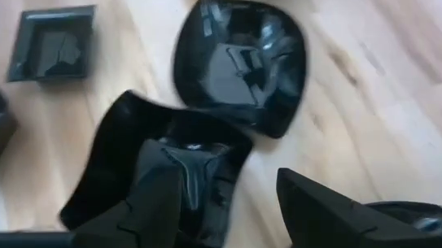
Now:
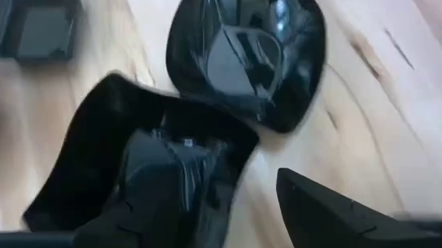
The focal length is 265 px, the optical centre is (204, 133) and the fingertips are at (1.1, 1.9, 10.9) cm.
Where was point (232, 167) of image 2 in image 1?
[232, 168]
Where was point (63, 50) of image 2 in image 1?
[79, 71]
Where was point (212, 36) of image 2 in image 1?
[209, 54]
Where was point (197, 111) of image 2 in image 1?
[200, 121]
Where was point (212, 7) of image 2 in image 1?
[209, 30]
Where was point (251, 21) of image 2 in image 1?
[243, 40]
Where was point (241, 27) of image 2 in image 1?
[234, 45]
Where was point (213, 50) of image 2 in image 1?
[211, 66]
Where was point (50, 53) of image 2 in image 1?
[68, 73]
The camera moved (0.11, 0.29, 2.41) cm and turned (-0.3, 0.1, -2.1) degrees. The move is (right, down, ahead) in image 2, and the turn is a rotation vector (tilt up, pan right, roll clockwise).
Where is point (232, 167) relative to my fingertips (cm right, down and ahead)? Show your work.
Match in image 1: (232, 168)
Lens distortion: small
Without the rotation = (232, 168) rotated by (0.3, -0.1, 2.1) degrees = (230, 168)
Disparity in x = 230 - 232 = -2 px, too small to triangulate
Depth by eye ≈ 13.0 cm
Right of the camera = (x - centre x) · depth / focal length = (232 - 204) · 13.0 / 265 = 1.4 cm
Down from the camera = (y - centre y) · depth / focal length = (167 - 133) · 13.0 / 265 = 1.7 cm
Offset = (right, down, depth) - fingertips = (1.4, 1.7, 13.0) - (1.1, 1.9, 10.9) = (0.3, -0.2, 2.1) cm
Between the fingers? no
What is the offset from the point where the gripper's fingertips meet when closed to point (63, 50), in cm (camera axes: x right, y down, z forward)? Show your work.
Match in image 1: (79, 71)
Lens distortion: small
Without the rotation = (79, 71) rotated by (0.3, -0.1, 2.1) degrees = (81, 65)
Disparity in x = 81 - 63 = 18 px
Pixels from centre = 81 - 204 = -123 px
Depth = (focal length · move right - pixels from centre · move ahead) / disparity = (265 · 0.11 - (-123) · 2.41) / 18 = (29.15 - (-296.43)) / 18 = 325.58 / 18 = 18.1 cm
Right of the camera ≈ -9.8 cm
Down from the camera ≈ -5.7 cm
Offset = (right, down, depth) - fingertips = (-9.8, -5.7, 18.1) - (1.1, 1.9, 10.9) = (-10.9, -7.6, 7.2) cm
Between the fingers? no
